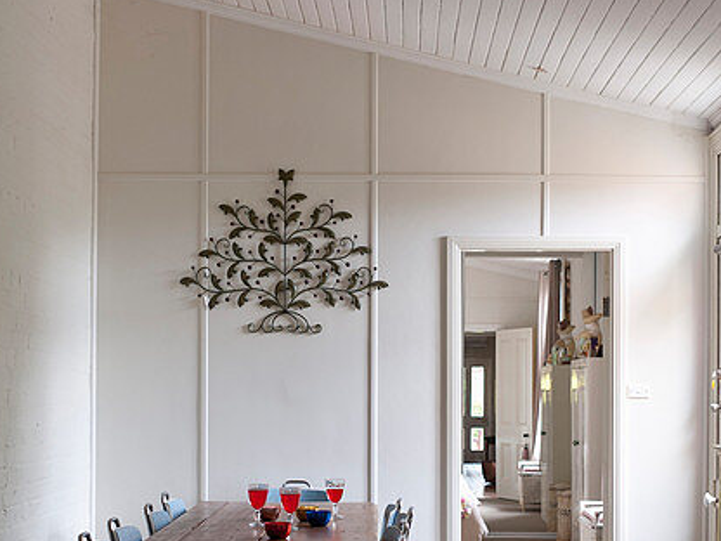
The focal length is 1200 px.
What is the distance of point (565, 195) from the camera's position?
700cm

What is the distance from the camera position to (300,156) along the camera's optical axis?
701 cm

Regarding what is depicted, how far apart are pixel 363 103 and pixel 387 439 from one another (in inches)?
76.9

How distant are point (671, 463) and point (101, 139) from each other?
12.4ft

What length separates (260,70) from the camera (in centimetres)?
706

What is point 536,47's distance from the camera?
6.39m

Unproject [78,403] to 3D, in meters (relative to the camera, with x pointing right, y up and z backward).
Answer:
(-1.56, -0.74, -6.62)

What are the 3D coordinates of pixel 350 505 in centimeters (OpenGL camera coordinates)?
(-5, -123, -618)

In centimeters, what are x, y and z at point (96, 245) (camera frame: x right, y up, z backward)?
(-151, 13, -693)

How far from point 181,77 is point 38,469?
2.47 metres

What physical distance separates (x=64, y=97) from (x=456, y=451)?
2878mm

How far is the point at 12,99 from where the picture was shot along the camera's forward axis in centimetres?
559

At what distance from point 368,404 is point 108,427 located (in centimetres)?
151

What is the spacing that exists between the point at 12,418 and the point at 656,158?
12.8ft

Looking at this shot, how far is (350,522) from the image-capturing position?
5429 mm

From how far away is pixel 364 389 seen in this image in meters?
6.88

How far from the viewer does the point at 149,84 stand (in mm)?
7071

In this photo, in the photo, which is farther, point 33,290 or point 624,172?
point 624,172

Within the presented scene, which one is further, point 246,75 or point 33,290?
point 246,75

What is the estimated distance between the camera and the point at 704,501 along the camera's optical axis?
680 cm
